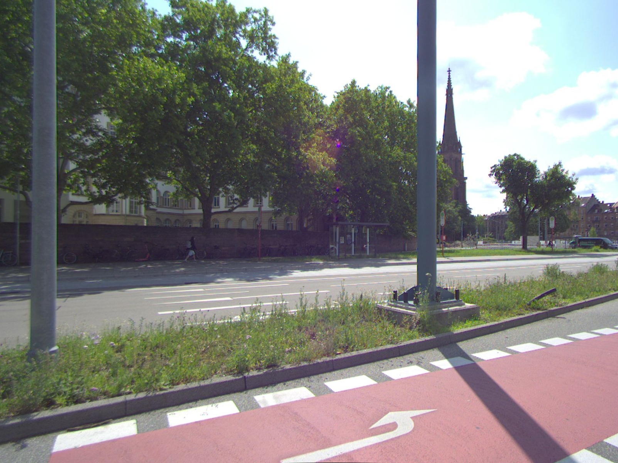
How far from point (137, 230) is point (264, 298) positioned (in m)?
18.3

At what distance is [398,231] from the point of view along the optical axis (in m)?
55.6

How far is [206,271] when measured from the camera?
60.9 feet

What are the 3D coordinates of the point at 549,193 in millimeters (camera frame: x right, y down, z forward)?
(26618, -4102, 40351)

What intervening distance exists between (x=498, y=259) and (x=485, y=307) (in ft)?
75.0

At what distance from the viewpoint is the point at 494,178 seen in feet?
146

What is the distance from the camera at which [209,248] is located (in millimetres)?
28570

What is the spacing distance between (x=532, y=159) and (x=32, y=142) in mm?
47925

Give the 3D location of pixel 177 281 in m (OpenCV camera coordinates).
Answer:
(-5.01, 1.85, 14.98)

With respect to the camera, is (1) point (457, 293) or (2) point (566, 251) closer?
(1) point (457, 293)

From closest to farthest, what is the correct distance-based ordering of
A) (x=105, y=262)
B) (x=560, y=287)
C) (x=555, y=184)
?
(x=560, y=287) → (x=105, y=262) → (x=555, y=184)

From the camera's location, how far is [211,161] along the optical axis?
3013cm

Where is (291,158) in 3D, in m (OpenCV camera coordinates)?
(-1.16, -4.86, 26.52)

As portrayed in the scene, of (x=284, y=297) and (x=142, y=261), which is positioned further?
(x=142, y=261)

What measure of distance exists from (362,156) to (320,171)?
5534 mm

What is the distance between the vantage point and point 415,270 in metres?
6.28

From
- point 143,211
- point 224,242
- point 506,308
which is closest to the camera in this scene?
point 506,308

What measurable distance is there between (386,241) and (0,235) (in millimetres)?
40056

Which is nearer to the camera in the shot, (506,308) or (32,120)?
(32,120)

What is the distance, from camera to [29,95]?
3.80 metres

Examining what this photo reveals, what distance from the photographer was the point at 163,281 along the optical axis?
49.7ft

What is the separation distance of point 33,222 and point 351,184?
33884 millimetres

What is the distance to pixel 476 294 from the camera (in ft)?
24.8
